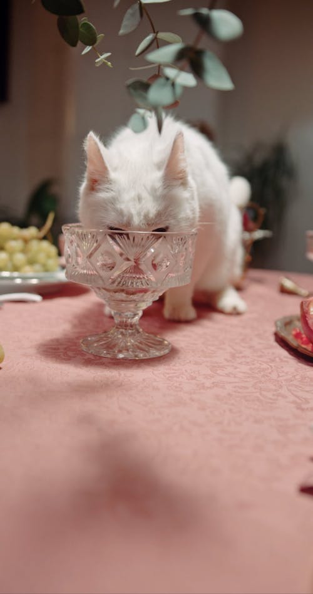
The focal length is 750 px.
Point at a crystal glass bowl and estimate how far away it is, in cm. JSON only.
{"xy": [127, 281], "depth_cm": 70.0}
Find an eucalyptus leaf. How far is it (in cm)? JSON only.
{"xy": [210, 70], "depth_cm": 52.4}
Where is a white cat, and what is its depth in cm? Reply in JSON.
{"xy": [171, 204], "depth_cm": 77.5}
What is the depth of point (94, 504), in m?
0.50
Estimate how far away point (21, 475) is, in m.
0.52
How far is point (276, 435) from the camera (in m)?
0.57
